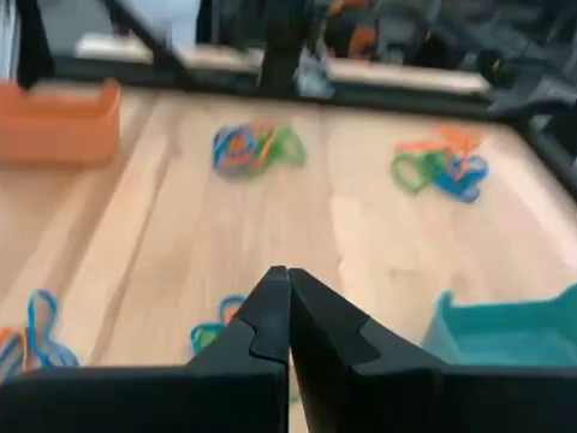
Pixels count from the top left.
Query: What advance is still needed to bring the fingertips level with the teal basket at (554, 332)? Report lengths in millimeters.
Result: Approx. 169 millimeters.
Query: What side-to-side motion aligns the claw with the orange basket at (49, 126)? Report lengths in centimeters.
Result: Left: 21.5 centimeters.
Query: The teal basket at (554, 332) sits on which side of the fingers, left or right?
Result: Right.
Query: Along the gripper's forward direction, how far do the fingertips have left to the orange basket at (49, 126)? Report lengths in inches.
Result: Approx. 12.0 inches.
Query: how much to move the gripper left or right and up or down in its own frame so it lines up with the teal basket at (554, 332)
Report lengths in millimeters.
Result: Right: 239 millimeters / down: 143 millimeters.
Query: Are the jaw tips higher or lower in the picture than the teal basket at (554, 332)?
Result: Higher.
